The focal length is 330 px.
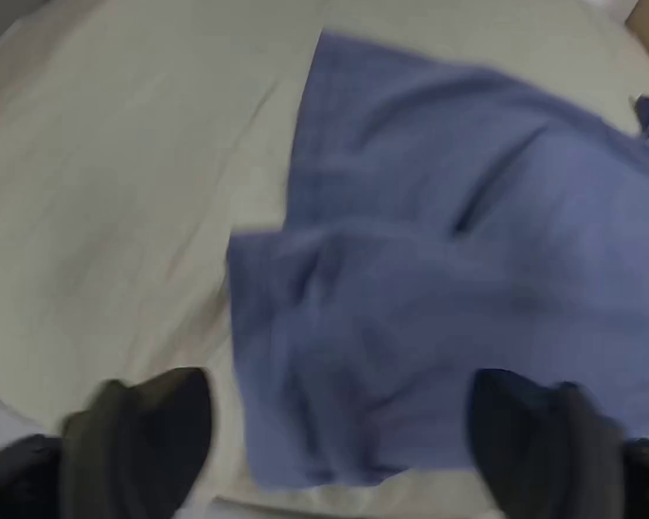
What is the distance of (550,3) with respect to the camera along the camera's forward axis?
1.518 ft

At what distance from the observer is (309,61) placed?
26.4 cm

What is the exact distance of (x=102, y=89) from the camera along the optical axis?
0.776ft

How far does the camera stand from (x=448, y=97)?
0.811 ft

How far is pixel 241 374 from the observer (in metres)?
0.162

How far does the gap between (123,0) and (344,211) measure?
0.454m

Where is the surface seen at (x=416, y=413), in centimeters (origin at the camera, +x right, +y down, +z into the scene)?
(4.7, 8.3, 16.2)

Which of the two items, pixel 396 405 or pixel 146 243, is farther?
pixel 146 243

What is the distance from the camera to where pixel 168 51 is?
0.261 meters

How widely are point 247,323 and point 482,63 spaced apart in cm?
35.0

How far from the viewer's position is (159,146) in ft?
0.706

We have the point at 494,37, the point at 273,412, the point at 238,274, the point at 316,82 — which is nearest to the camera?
the point at 273,412

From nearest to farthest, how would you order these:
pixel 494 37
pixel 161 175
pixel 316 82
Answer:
pixel 161 175, pixel 316 82, pixel 494 37

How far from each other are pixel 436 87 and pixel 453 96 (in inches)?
0.65

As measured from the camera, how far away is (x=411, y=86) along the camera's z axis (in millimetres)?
245

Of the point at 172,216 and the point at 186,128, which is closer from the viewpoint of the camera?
the point at 172,216

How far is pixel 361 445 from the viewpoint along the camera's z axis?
6.05 inches

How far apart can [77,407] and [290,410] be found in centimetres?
12.4

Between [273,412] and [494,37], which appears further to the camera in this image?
[494,37]

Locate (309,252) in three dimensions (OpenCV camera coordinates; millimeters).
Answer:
(-8, -4, 185)

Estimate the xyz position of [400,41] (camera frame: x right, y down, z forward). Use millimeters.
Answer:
(78, -228, 293)

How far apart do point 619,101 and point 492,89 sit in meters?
0.306

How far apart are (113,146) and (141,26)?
0.197m
